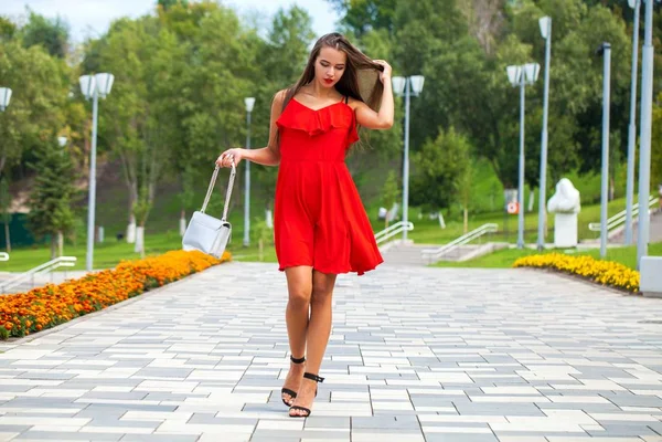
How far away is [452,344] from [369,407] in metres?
3.65

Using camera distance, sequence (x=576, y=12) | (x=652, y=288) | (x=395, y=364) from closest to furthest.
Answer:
(x=395, y=364)
(x=652, y=288)
(x=576, y=12)

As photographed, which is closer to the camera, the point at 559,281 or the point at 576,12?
the point at 559,281

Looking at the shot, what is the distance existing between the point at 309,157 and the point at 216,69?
160 ft

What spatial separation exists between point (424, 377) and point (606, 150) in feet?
67.9

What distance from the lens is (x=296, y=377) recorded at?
5.97 meters

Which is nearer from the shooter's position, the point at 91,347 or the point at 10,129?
the point at 91,347

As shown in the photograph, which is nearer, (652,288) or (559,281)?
(652,288)

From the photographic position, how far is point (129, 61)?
57.2 meters

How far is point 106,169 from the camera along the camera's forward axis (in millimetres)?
75750

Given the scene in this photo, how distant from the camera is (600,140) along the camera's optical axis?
5147 cm

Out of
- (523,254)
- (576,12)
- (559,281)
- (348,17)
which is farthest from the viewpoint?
(348,17)

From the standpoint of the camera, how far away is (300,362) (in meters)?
5.96

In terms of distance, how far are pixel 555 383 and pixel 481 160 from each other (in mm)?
59498

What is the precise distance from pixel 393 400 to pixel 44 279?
833 inches

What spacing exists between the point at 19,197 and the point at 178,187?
33.8 feet

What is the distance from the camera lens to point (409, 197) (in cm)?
4772

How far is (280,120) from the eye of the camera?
19.3ft

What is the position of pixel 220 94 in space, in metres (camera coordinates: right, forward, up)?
(-5.28, 52.25, 6.02)

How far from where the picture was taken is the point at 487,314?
43.4 ft

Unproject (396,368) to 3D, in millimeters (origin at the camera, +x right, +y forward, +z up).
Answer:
(483, 8062, -1083)

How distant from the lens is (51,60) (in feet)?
183

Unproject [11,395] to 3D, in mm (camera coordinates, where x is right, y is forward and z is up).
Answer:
(-1889, 6484, -1028)
